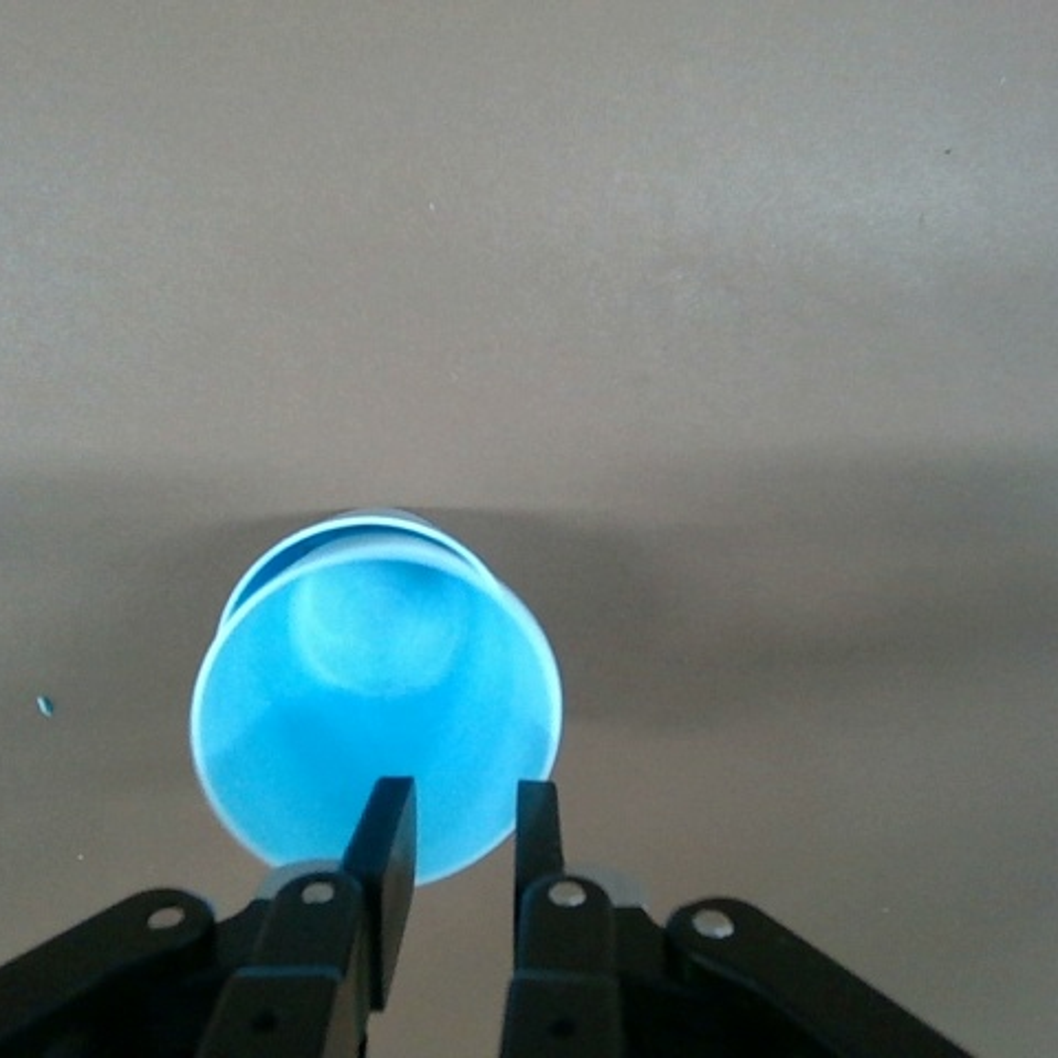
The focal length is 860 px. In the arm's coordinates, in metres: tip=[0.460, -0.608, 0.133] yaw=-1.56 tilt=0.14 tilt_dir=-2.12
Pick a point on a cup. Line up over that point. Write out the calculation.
Cup: at (378, 693)
Going straight down, the gripper lands at: (445, 687)
Offset right in the picture ≈ -0.021 m
Offset up in the picture ≈ -0.005 m
Picture right, in the arm's axes = (cos(yaw), sin(yaw)) = (cos(-1.56), sin(-1.56)) = (0.011, -1.000)
Picture up, in the arm's axes = (-sin(yaw), cos(yaw)) = (1.000, 0.011)
Move = offset right × picture right + offset up × picture up = -0.021 × (0.011, -1.000) + (-0.005) × (1.000, 0.011) = (-0.005, 0.021) m
Target = tip + move = (0.460, -0.608) + (-0.005, 0.021) = (0.455, -0.587) m
Length of the move = √((-0.005)² + 0.021²) = 0.022 m
Lined up to begin with (within 0.02 m)? 0.022 ≥ 0.02, so no
